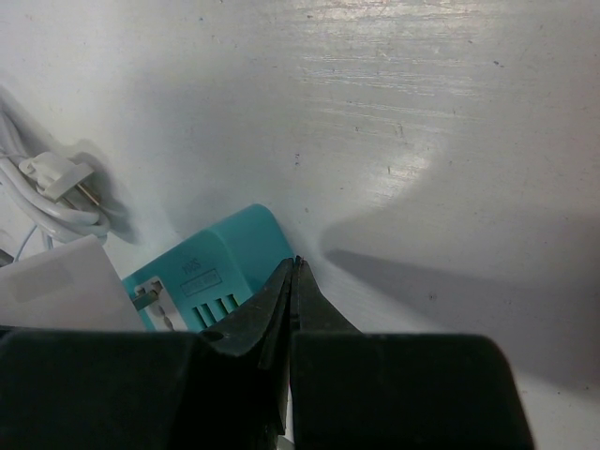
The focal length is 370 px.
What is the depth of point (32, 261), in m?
0.16
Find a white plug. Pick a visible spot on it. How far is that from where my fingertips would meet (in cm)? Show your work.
Where the fingertips would meet: at (294, 268), depth ≈ 14.9 cm
White plug: at (57, 175), depth ≈ 22.6 cm
Forward = object depth - fingertip depth = 22.6 - 14.9 = 7.7 cm
Right of the fingertips ≈ -15.0 cm
Down from the fingertips ≈ -4.8 cm
Total distance = sqrt(forward^2 + right^2 + down^2) = sqrt(7.7^2 + (-15.0)^2 + (-4.8)^2) = 17.5 cm
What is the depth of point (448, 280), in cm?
13.2
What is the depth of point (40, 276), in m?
0.15
